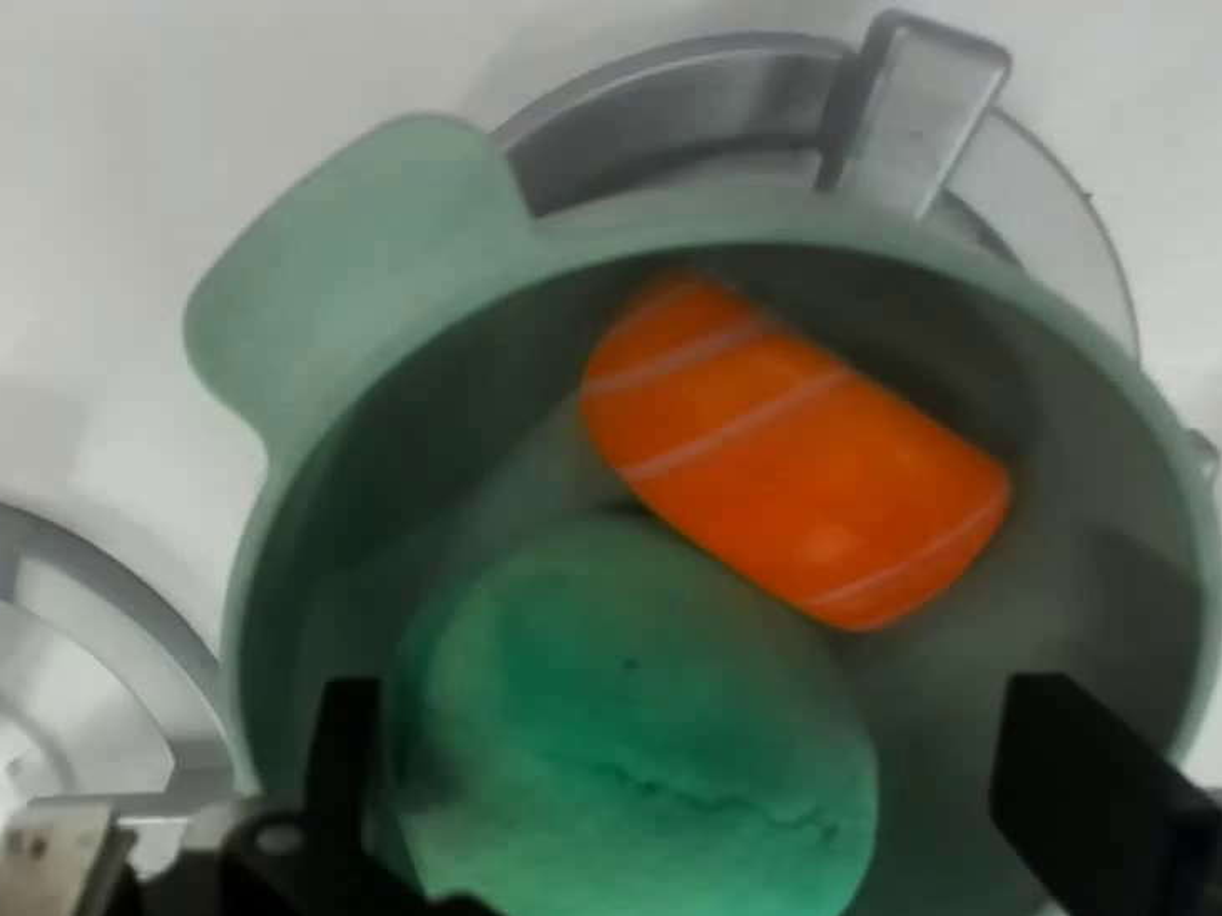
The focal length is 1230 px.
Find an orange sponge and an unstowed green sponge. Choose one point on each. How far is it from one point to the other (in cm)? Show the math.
Orange sponge: pixel (774, 453), depth ~ 14.5 cm
Unstowed green sponge: pixel (634, 754), depth ~ 13.9 cm
Difference in the image plane ~ 3.9 cm
Depth difference = 14.5 - 13.9 = 0.6 cm
Distance = sqrt(difference in the image plane**2 + depth difference**2) = sqrt(3.9**2 + 0.6**2) = 3.9 cm
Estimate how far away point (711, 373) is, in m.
0.146
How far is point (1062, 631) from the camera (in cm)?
16.2
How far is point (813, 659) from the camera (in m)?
0.154
